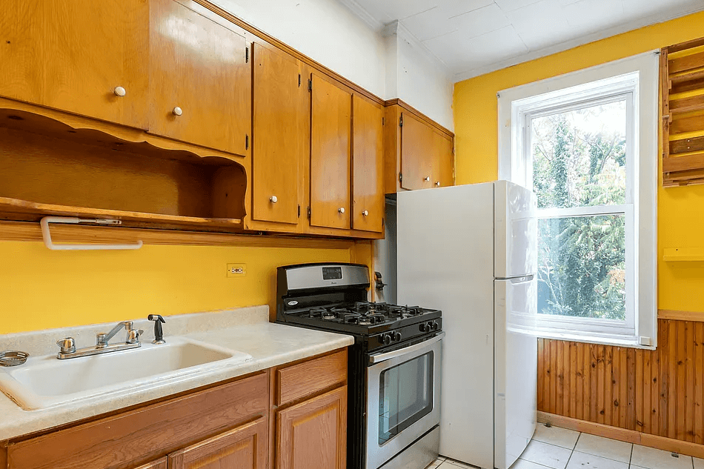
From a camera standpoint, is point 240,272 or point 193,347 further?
point 240,272

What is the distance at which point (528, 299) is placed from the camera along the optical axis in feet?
8.44

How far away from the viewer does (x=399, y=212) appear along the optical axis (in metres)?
2.75

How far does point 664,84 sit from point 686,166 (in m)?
0.56

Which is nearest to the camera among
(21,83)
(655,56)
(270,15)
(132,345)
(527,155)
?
(21,83)

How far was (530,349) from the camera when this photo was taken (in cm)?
262

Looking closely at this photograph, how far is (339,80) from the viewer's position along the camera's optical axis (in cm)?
249

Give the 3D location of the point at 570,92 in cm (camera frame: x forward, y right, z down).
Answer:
(299, 162, -104)

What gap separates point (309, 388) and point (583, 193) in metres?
2.44

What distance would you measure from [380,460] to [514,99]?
275 cm

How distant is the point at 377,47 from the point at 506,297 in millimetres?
1876

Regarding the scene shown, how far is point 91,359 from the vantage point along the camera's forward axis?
5.03ft

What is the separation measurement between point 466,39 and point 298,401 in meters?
2.69

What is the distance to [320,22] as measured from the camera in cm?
242

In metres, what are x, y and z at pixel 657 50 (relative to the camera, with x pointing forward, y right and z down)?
(2.61, 1.98, -1.18)

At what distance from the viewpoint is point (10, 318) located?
4.92 ft

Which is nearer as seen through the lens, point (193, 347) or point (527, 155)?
point (193, 347)

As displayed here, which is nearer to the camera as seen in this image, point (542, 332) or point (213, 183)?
point (213, 183)

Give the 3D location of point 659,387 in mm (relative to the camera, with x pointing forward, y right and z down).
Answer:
(2481, 1990, 993)

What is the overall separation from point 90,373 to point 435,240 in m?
1.87

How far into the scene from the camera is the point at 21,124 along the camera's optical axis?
1.49 metres

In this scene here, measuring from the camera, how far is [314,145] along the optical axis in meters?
2.29

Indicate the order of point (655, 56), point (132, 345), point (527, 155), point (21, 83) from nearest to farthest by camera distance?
point (21, 83) → point (132, 345) → point (655, 56) → point (527, 155)
